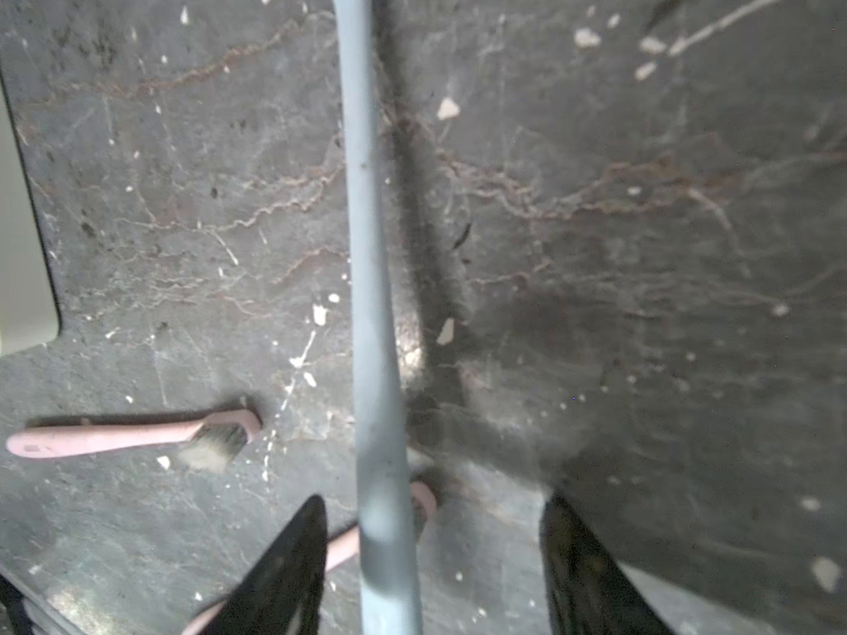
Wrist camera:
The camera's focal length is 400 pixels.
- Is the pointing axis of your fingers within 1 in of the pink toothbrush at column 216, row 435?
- nope
